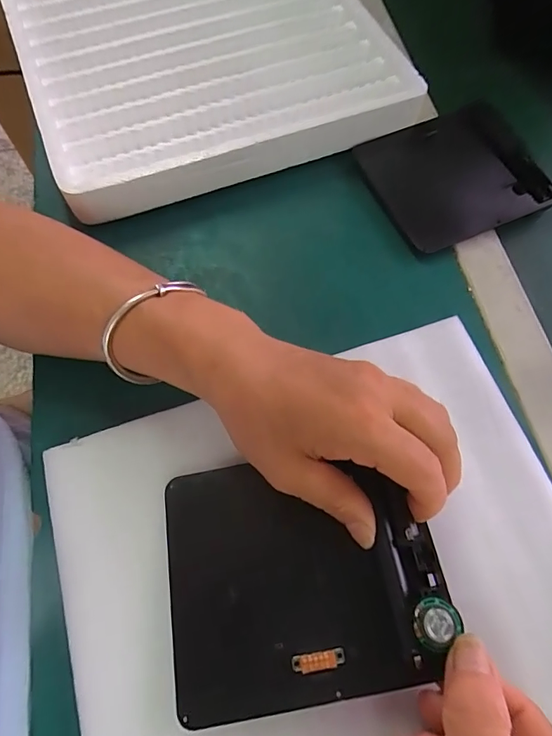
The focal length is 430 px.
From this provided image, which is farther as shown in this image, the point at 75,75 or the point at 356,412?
the point at 75,75

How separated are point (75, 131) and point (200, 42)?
13.6 cm

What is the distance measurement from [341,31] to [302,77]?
79mm

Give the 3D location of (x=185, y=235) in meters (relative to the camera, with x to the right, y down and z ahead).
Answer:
(-0.067, -0.099, 0.317)

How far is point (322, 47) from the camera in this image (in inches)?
14.36

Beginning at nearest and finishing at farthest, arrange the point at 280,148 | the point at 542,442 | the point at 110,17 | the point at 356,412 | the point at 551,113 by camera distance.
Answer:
1. the point at 356,412
2. the point at 542,442
3. the point at 280,148
4. the point at 110,17
5. the point at 551,113

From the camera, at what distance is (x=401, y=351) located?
0.277 metres

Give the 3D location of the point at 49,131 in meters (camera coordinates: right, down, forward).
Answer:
(-0.163, -0.171, 0.305)

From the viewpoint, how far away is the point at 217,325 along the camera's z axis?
22.5cm

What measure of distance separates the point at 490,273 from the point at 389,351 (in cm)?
10.8

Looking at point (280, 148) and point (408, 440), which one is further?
point (280, 148)

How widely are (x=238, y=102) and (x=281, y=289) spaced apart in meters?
0.159

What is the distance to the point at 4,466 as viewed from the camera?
0.239 meters

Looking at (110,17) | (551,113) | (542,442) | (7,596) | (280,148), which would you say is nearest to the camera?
(7,596)

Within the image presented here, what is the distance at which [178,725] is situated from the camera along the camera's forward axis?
0.199 metres

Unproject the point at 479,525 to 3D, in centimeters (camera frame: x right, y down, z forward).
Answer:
(11.3, 8.6, 24.0)

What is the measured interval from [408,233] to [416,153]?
0.272ft

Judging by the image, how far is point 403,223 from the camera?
12.59 inches

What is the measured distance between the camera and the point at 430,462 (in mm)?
193

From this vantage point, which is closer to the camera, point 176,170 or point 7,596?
point 7,596

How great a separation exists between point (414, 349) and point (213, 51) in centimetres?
30.0

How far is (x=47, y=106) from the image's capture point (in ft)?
1.042

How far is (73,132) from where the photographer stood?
318 millimetres
